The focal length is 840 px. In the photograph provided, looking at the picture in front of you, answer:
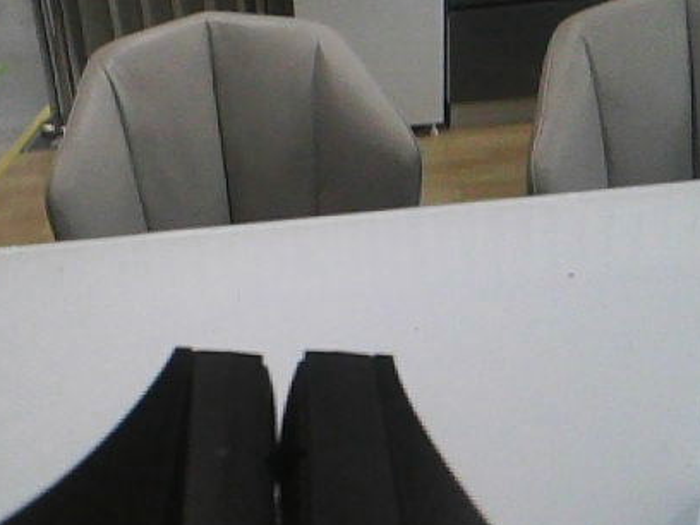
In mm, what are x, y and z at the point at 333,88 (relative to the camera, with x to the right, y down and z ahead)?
(-22, -234, 1122)

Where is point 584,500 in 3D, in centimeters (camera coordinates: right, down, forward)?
(13.8, 14.1, 52.4)

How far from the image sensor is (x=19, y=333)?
0.726 m

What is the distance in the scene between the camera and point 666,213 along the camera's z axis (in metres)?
0.874

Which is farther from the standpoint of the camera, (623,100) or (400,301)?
(623,100)

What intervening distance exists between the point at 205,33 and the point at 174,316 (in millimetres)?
548

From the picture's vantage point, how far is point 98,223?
1.045m

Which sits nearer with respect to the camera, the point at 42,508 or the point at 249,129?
the point at 42,508

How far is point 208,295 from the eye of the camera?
77.2 centimetres

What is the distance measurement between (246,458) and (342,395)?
0.017 meters

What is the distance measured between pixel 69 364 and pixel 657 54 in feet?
2.710

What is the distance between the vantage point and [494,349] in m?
0.674

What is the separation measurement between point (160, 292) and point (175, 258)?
0.233 ft

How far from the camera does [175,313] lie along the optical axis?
74.6 centimetres

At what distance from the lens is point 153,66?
1.112 meters

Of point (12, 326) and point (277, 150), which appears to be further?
point (277, 150)

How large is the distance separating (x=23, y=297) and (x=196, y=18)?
1.790 feet

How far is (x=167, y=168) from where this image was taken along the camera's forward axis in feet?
3.702

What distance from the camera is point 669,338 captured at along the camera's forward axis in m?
0.674

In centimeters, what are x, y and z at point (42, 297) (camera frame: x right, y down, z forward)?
(-29.1, 3.4, 78.1)

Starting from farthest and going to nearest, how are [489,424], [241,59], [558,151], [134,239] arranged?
[241,59] → [558,151] → [134,239] → [489,424]

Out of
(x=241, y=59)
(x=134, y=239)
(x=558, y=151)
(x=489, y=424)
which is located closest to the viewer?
(x=489, y=424)

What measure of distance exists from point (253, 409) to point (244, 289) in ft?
2.230
